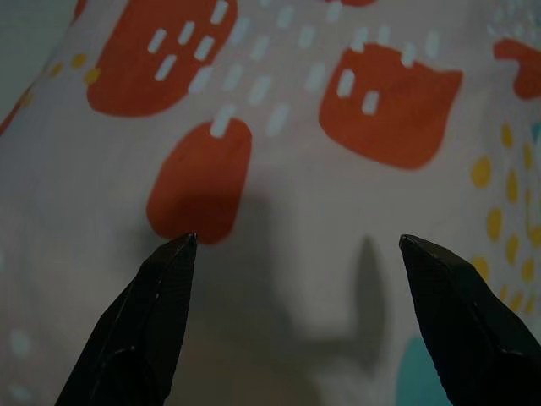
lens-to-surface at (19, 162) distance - 16.7 centimetres.
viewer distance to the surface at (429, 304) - 9.1 centimetres.
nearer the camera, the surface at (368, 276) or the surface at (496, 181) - The surface at (368, 276).
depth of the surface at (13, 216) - 15.5 centimetres.
